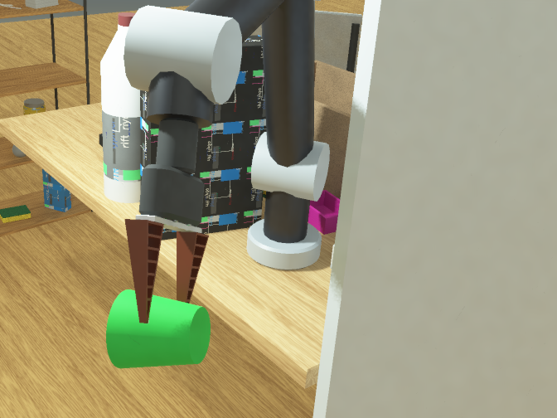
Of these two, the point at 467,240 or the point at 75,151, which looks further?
the point at 75,151

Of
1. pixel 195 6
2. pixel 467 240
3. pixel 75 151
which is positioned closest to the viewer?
pixel 195 6

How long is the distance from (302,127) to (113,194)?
1.364ft

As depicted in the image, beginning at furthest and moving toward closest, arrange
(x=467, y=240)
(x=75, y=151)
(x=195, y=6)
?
(x=75, y=151)
(x=467, y=240)
(x=195, y=6)

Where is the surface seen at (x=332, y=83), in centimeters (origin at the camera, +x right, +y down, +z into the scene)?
(10.9, -25.2, 154.2)

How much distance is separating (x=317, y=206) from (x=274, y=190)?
238mm

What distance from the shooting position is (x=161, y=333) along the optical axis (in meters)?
0.725

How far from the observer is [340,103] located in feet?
5.058

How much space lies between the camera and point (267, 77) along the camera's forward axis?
1.003 meters

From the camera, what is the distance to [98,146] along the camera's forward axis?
152.1 centimetres

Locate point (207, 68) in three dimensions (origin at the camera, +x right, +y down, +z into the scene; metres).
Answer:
(-0.068, -0.136, 0.741)

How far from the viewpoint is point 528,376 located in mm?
1265

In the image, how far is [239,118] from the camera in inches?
45.87

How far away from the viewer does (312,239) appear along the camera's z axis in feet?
3.844

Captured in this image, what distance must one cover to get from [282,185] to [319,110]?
0.265 meters

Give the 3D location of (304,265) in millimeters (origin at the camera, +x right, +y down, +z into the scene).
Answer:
(39, 85, 1154)

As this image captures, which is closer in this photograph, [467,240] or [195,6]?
[195,6]

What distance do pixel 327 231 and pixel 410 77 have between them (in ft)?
1.721

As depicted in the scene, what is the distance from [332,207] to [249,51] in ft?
1.107

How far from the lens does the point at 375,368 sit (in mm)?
948

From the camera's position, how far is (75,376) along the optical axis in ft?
7.048

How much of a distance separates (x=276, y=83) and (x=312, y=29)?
3.34 inches
